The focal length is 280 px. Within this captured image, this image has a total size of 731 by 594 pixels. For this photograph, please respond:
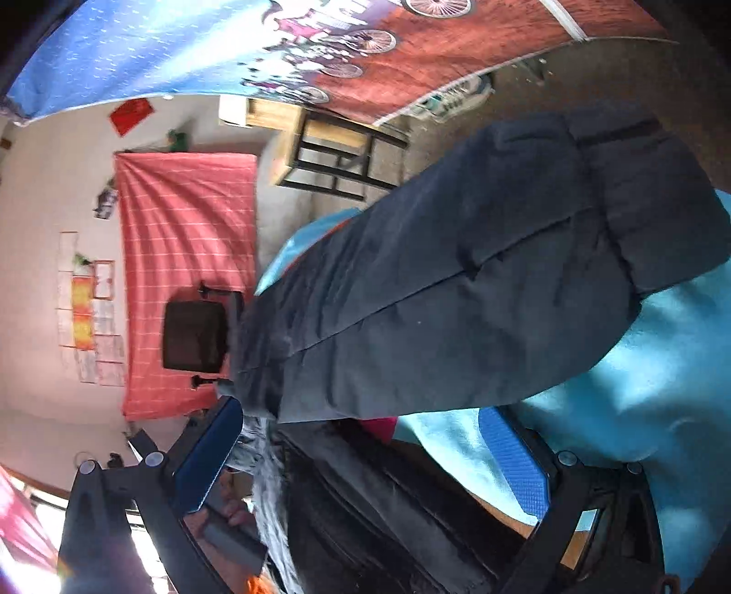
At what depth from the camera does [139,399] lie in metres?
1.473

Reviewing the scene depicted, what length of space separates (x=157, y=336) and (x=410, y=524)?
198.5 cm

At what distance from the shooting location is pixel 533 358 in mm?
68

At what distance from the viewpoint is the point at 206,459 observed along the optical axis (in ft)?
0.242

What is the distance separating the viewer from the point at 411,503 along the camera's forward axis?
11.6cm

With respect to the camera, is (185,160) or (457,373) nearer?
(457,373)

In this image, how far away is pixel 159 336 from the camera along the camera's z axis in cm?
152.1

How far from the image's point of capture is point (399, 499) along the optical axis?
122 millimetres

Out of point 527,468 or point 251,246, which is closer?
point 527,468

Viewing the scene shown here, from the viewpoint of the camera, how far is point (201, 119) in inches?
53.11

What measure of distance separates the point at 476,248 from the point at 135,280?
204.6cm

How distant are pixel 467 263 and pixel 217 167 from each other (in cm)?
204.4

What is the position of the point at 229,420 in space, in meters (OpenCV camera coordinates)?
(-0.052, 0.039, 0.095)

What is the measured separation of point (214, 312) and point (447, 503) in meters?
1.756

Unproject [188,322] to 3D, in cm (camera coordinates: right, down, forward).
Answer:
(-108.8, 1.6, 150.6)

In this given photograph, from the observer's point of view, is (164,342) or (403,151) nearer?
(403,151)

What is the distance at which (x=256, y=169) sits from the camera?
163.2cm
